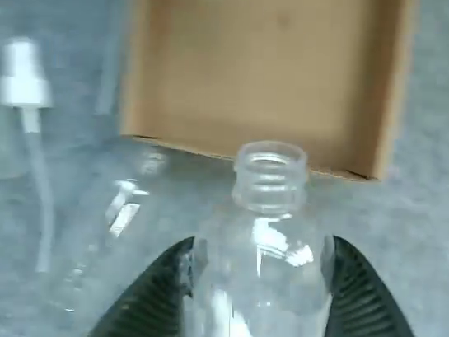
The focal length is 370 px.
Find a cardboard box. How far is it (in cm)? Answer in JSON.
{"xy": [299, 63], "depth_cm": 24.8}
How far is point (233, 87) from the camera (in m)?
0.248
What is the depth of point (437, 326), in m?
0.268
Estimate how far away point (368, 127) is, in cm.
24.9
